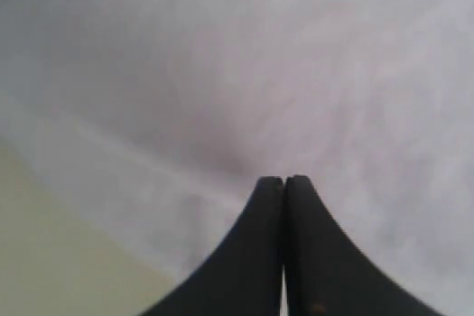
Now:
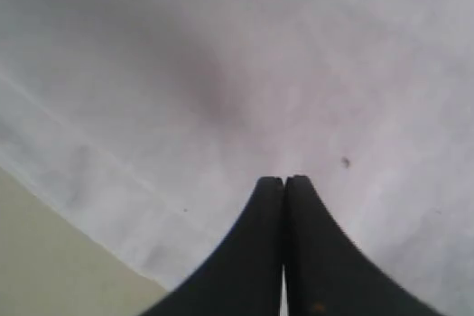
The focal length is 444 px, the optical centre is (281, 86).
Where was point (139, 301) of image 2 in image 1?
out of view
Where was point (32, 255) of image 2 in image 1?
out of view
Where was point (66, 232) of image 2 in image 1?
out of view
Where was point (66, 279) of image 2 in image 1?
out of view
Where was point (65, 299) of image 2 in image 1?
out of view
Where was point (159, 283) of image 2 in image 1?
out of view
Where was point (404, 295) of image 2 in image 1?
on the gripper
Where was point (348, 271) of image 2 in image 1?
on the gripper
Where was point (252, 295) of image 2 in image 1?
on the gripper
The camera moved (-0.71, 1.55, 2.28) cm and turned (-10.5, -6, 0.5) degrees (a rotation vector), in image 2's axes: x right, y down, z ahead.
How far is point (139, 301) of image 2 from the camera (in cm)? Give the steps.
Match in image 1: out of view, so can't triangulate
Depth: about 19.7 cm
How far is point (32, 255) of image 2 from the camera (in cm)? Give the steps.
Match in image 1: out of view, so can't triangulate
Depth: about 21.6 cm
